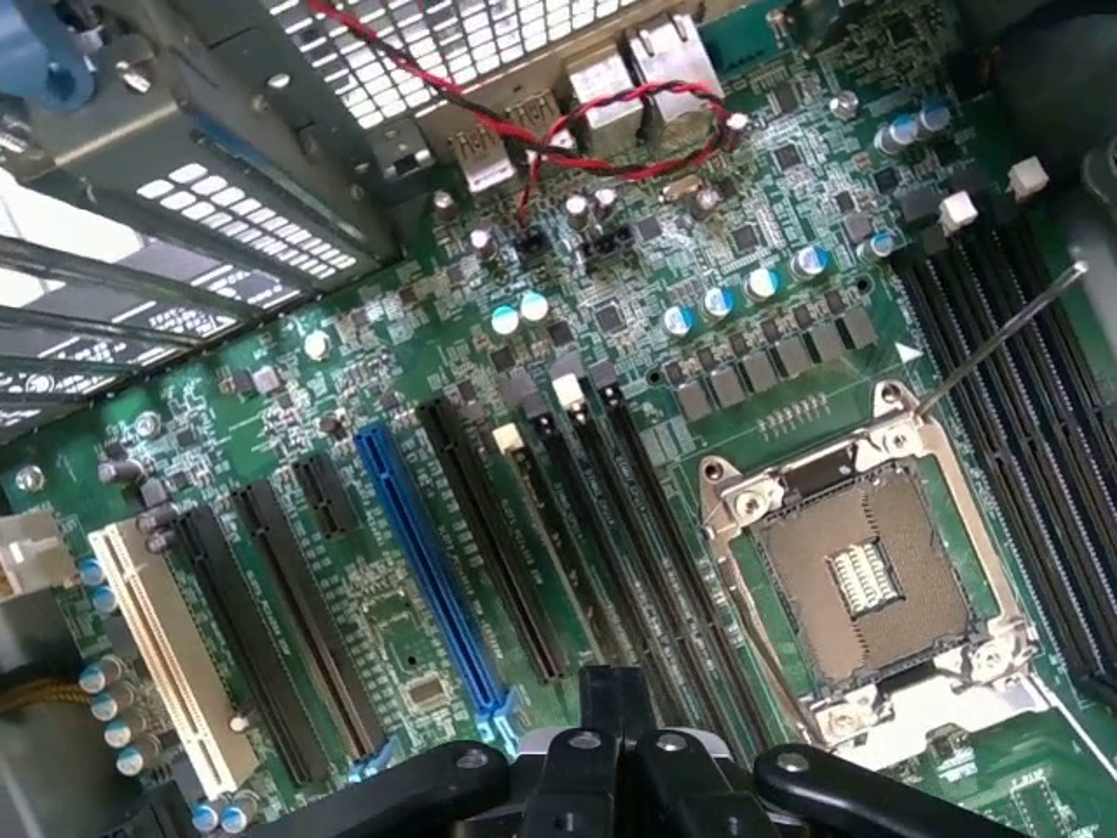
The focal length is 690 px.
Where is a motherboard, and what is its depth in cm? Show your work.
Location: (611, 428)
Opposite edges: (65, 418), (1102, 418)
Size in pixels = 1102 − 65 = 1037 px
True size ≈ 31.0 cm
Depth = focal length × true size / size in pixels = 690 × 31.0 / 1037 = 20.6 cm
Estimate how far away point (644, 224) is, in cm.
20.3
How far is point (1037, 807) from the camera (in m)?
0.205
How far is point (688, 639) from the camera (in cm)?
20.6
